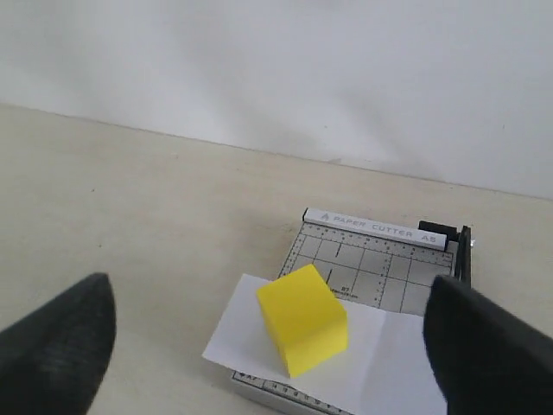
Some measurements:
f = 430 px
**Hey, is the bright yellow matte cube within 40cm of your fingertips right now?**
Yes.

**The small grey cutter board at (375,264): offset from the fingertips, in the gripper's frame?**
Right: 11.6cm, then down: 16.5cm, then forward: 30.9cm.

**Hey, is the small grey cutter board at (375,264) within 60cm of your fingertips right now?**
Yes.

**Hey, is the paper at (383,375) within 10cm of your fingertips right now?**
No.

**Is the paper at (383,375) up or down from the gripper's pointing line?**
Down.

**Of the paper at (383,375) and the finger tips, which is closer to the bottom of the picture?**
The paper at (383,375).

